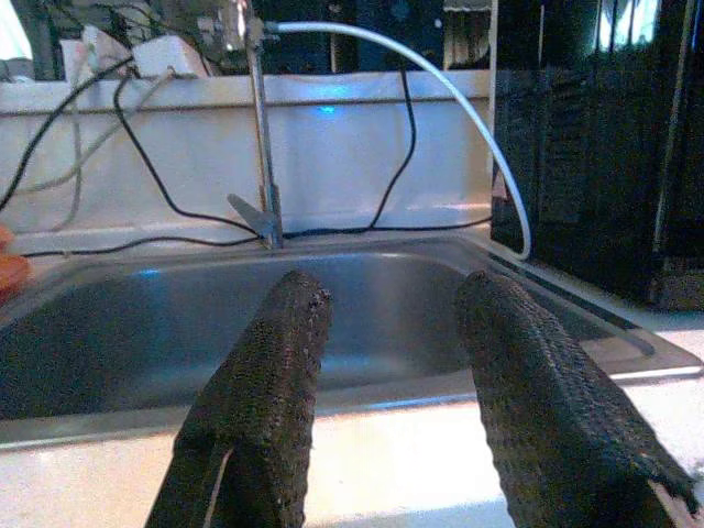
<question>Is it more than 20cm from the camera to the surface at 578,144?</question>
<answer>Yes</answer>
<question>Tell me the distance from the viewpoint to the surface at 30,75. No need to be exact. Reply in plain English.</question>
<answer>Somewhere near 61cm.</answer>
<question>Let me know the depth of the surface at 476,88. No need to be exact. Reply in plain English.</question>
<answer>It's 63cm away.</answer>
<question>How much farther away does the surface at 369,39 sit than the surface at 415,462? No need to be exact. Reply in plain English.</question>
<answer>Around 23cm deeper.</answer>
<question>Which one's further back, the surface at 107,501 or the surface at 513,208? Reply in plain English.</question>
<answer>The surface at 513,208 is deeper.</answer>
